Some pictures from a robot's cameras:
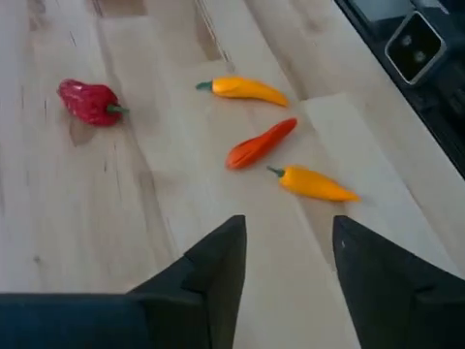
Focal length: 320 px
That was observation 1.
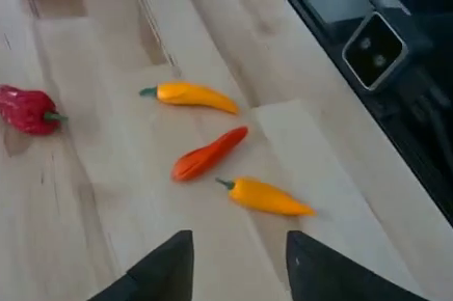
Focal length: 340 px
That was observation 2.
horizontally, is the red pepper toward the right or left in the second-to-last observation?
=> left
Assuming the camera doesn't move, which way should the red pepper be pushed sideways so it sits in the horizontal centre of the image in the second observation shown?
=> right
